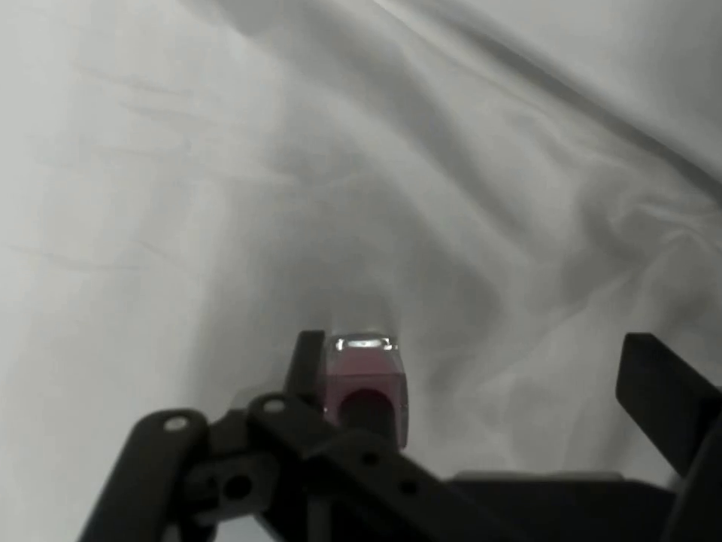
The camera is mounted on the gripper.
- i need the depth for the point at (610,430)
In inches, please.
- 8.3 in
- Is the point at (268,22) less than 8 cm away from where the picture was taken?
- no
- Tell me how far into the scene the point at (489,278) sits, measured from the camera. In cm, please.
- 19.9 cm
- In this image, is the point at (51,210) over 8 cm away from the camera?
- yes
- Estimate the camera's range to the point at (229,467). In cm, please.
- 11.1 cm
